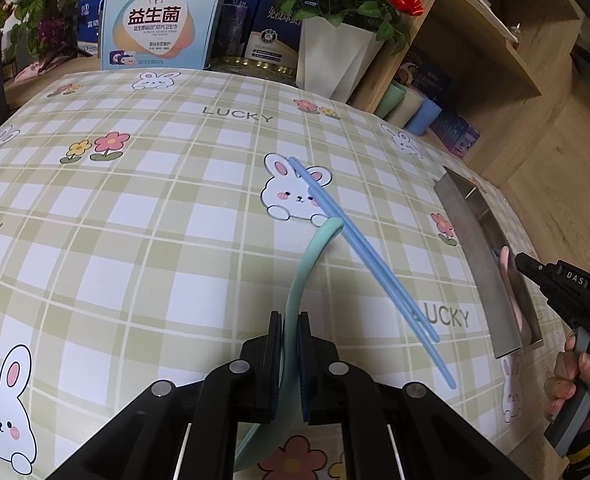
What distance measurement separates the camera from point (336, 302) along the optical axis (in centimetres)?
17.7

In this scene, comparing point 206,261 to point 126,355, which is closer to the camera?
point 126,355

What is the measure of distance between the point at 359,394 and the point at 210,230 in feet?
0.494

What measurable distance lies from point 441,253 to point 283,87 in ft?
1.252

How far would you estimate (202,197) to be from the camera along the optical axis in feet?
0.641

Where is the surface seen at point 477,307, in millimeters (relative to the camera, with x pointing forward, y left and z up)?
(231, -213, -75)

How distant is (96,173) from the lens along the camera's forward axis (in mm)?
173

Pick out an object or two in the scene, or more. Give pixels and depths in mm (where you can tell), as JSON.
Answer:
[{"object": "mint green spoon", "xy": [306, 263]}, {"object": "tray", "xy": [480, 268], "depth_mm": 251}, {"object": "tablecloth", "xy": [125, 247], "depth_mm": 148}]

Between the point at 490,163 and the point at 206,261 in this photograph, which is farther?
the point at 490,163

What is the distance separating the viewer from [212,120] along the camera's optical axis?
27.1cm

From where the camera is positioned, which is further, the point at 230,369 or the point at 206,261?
the point at 206,261

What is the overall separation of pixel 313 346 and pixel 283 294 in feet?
0.250

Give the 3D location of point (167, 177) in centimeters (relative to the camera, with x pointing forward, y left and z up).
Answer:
(19.6, 11.0, 5.5)

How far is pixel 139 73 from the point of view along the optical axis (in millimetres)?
323

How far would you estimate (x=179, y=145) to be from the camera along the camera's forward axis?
0.226 m

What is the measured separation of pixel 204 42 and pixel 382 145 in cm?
42.5

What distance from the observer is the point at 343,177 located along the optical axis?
10.88 inches

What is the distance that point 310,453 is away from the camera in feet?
0.358
